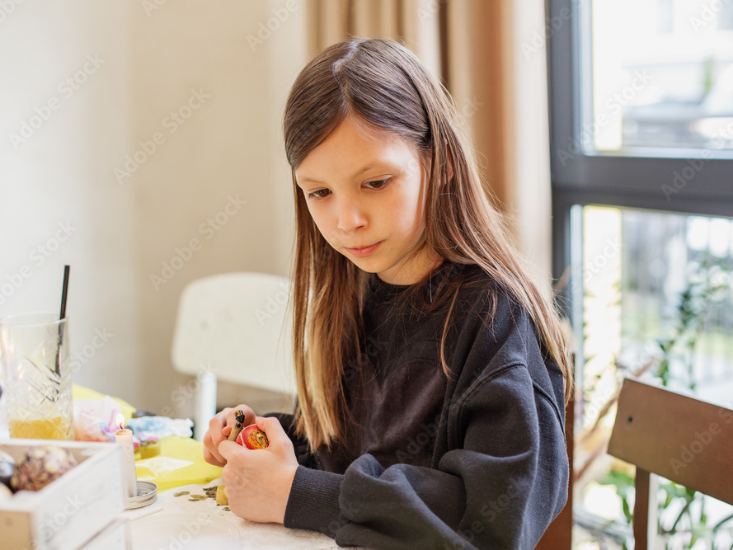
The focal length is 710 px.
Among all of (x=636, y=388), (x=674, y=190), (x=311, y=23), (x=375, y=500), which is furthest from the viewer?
(x=311, y=23)

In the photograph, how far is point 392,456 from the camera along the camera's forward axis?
2.94 feet

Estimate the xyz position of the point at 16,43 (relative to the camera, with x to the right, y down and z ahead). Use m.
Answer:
(-0.86, -0.57, 1.77)

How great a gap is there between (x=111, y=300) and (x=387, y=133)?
143cm

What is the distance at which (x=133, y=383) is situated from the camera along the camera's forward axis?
2.13 m

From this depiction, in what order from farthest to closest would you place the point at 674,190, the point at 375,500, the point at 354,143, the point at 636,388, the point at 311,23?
1. the point at 311,23
2. the point at 674,190
3. the point at 636,388
4. the point at 354,143
5. the point at 375,500

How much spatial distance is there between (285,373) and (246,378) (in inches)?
4.5

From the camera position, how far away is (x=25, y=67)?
1.79 metres

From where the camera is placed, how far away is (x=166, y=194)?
6.85 ft

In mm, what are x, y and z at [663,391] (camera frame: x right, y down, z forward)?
(403, 158, 962)

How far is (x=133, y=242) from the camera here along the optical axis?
2.06m

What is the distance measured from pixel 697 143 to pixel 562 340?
886 mm

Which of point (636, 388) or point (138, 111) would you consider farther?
point (138, 111)

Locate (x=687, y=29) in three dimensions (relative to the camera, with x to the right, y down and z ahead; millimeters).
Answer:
(711, -545, 1569)

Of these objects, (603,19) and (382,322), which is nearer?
(382,322)

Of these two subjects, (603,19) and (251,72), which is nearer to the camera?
(603,19)

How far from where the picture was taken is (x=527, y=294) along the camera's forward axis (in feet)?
2.90

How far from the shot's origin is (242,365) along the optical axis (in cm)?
175

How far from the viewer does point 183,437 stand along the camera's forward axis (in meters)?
1.06

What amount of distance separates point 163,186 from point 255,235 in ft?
1.03

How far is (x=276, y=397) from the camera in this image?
217 centimetres

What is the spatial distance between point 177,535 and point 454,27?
50.0 inches

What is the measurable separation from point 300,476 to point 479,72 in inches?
45.5
